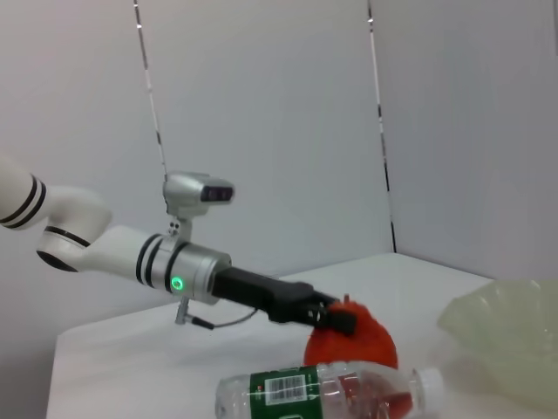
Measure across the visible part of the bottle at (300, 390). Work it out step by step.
Physical span ≈ 17.9 cm
Edges: (217, 390), (443, 390)
Span in pixels = 443 - 217 = 226 px
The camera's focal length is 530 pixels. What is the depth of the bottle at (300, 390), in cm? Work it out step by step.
Distance = focal length × physical span / span in pixels = 530 × 17.9 / 226 = 42.0 cm
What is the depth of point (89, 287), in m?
0.832
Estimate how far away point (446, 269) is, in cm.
86.3
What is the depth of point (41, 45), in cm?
77.0
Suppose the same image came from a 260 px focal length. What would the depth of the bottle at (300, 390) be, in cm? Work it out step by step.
Distance = focal length × physical span / span in pixels = 260 × 17.9 / 226 = 20.6 cm
